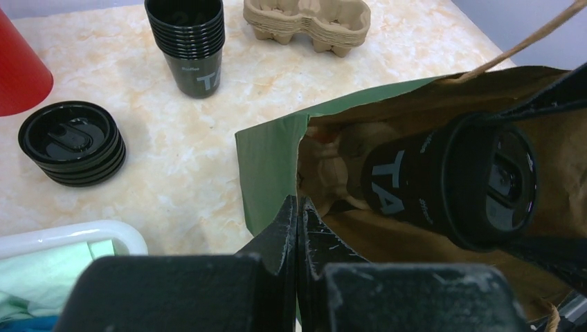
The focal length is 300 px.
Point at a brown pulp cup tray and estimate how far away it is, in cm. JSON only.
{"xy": [337, 37], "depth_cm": 49.6}
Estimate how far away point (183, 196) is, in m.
0.38
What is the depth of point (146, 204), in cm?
37.2
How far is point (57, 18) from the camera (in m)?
0.49
